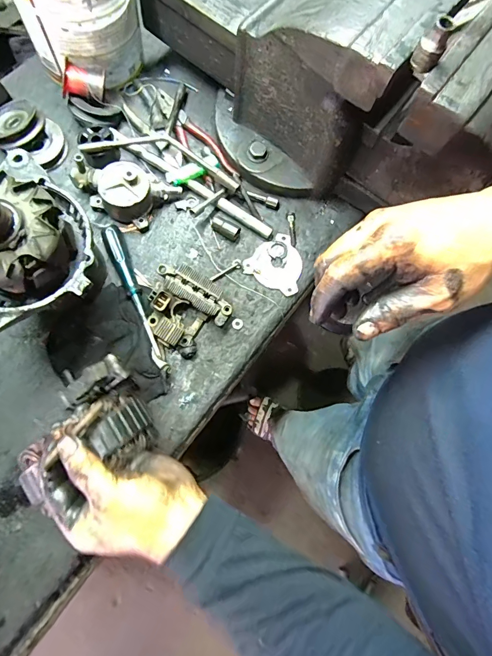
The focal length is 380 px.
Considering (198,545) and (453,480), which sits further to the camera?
(198,545)

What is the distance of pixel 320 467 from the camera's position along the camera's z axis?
0.587m

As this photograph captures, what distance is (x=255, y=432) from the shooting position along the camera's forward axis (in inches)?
50.29

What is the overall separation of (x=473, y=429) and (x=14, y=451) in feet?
1.623

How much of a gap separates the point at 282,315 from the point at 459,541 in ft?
1.074

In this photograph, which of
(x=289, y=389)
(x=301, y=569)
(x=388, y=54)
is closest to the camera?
(x=388, y=54)

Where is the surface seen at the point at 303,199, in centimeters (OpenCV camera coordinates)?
(8.7, -19.7, 54.9)

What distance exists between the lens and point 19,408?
491mm

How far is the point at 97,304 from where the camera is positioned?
50.5 cm

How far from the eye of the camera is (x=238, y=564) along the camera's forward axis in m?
0.321

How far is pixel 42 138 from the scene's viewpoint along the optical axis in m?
0.515

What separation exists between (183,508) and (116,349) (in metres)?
0.232

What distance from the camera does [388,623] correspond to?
327 millimetres

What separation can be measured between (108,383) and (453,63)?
1.464 feet

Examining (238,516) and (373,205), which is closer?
(238,516)

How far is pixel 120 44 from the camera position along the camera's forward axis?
0.487 m

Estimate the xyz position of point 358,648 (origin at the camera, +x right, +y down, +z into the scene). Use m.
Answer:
(0.077, 0.217, 0.301)

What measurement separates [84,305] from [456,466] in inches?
17.43

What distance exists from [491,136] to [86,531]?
1.529ft

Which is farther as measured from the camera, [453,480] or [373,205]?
[373,205]

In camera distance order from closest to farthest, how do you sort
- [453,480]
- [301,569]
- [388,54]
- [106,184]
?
[453,480] → [388,54] → [301,569] → [106,184]

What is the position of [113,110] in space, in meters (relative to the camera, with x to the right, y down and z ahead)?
(-0.196, -0.322, 0.508)

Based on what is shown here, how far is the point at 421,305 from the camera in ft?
0.845
